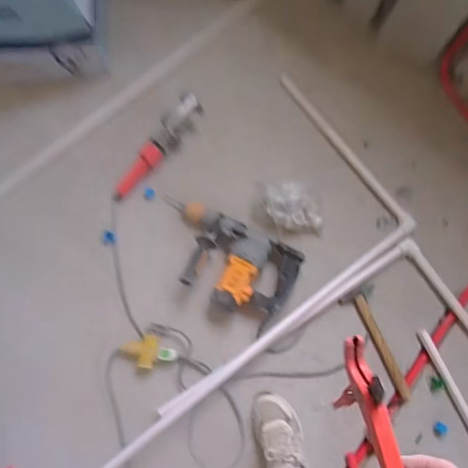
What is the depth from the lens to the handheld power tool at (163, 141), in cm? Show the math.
Edge pixels: (196, 97), (115, 200)
Actual size across the view ≈ 37.3 cm
Size in the image = √((196 − 115)² + (200 − 97)²) = 131 px
Focal length ≈ 430 px
Distance from the camera = focal length × actual size / size in the image = 430 × 37.3 / 131 = 122.4 cm
